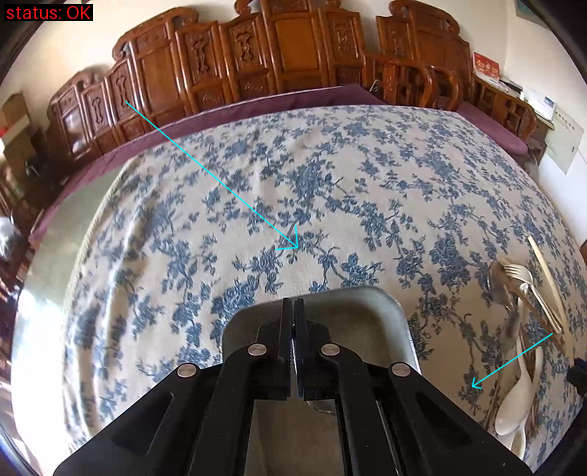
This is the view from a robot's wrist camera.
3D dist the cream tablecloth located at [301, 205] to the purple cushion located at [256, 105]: 80.8 centimeters
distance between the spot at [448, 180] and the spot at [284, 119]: 35.1 centimeters
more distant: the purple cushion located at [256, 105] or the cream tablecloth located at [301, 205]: the purple cushion
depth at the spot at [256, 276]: 22.4 centimeters
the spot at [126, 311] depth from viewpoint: 21.0 centimeters
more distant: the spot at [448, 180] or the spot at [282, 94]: the spot at [282, 94]
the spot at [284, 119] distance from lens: 43.7 centimeters
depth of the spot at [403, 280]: 20.3 centimeters
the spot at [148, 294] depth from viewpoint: 22.2 centimeters
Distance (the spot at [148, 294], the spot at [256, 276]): 13.6 centimeters
